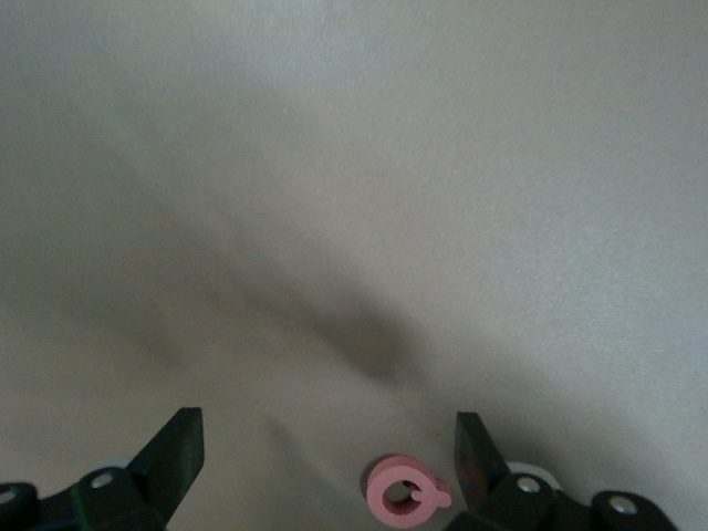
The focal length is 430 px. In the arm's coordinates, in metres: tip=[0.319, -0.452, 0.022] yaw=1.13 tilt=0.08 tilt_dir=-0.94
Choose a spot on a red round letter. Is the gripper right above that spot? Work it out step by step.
Red round letter: pixel (405, 493)
Going straight down, the gripper lands at: (337, 394)
Error right in the image ~ 0.031 m
Error up in the image ~ -0.049 m
Image right, in the arm's axes = (cos(yaw), sin(yaw)) = (cos(1.13), sin(1.13)) = (0.427, 0.904)
Image up, in the arm's axes = (-sin(yaw), cos(yaw)) = (-0.904, 0.427)
Move = error right * image right + error up * image up = 0.031 * (0.427, 0.904) + (-0.049) * (-0.904, 0.427) = (0.058, 0.007) m
Target = tip + move = (0.319, -0.452) + (0.058, 0.007) = (0.377, -0.445) m
Distance to move = sqrt(0.058**2 + 0.007**2) = 0.058 m
Lined up (within 0.02 m)? 0.058 >= 0.02, so no
